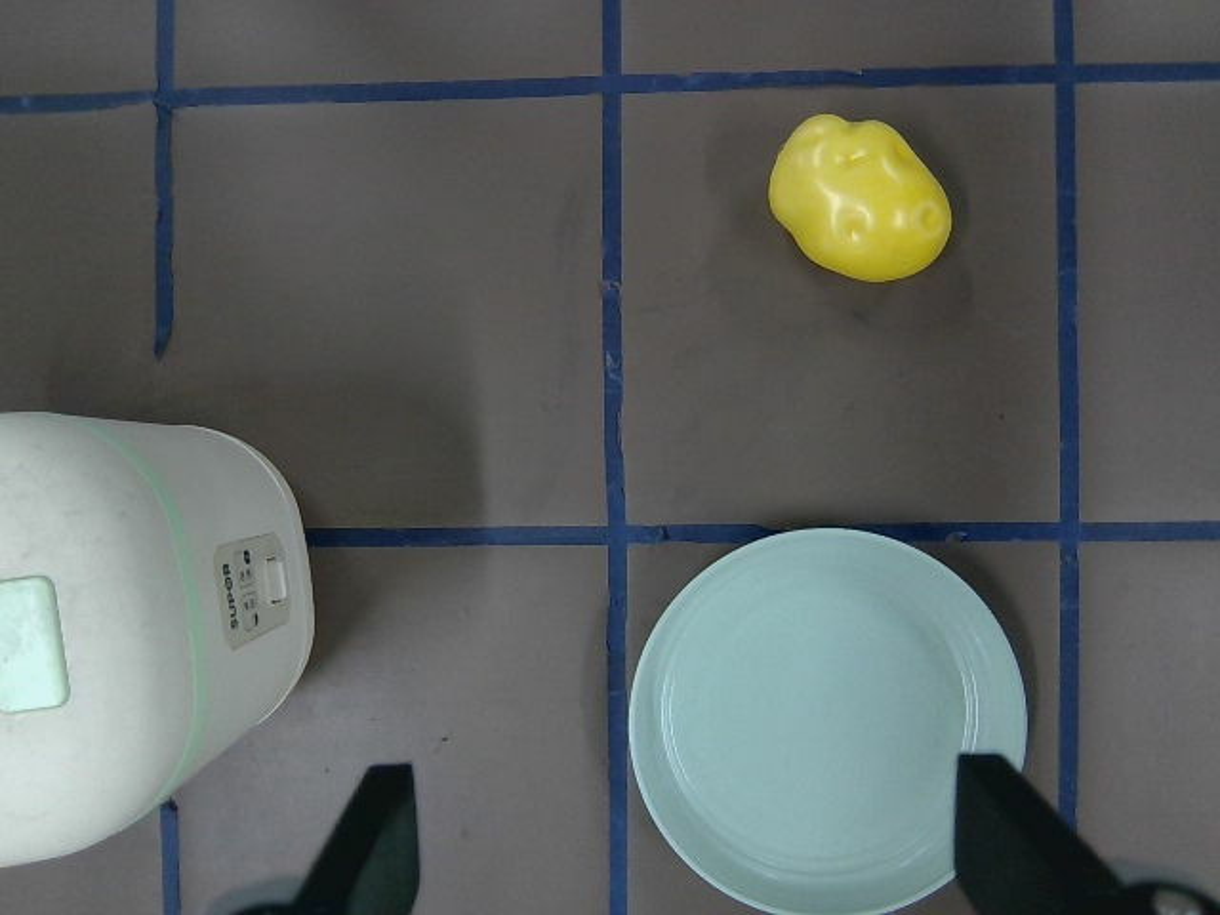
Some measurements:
open gripper how much for the yellow pepper? Give it in cm. Round it.
9 centimeters.

